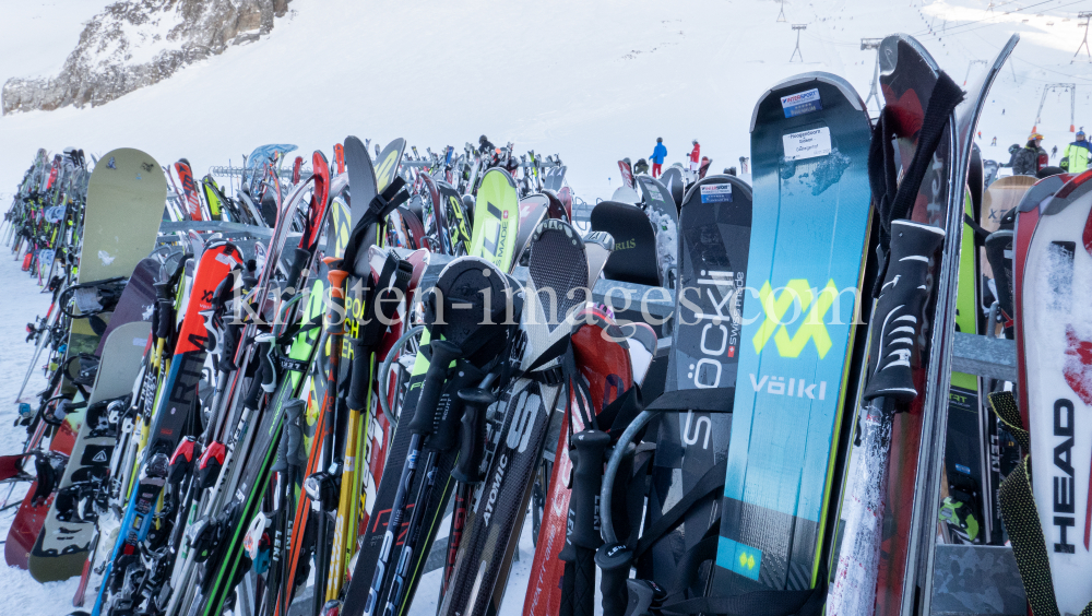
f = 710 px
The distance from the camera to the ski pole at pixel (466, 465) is 1.45m.
